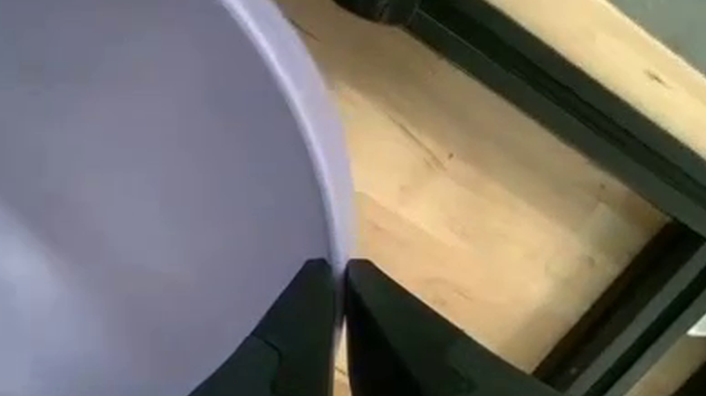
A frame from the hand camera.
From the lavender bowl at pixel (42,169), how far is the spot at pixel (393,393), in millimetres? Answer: Around 106 mm.
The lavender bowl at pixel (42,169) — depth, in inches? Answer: It's 5.3 in away.
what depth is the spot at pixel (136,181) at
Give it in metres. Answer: Roughly 0.135 m.
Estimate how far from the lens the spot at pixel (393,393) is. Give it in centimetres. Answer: Somewhere near 7.2 cm.
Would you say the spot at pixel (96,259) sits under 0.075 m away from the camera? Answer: No
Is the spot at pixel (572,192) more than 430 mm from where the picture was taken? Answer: No
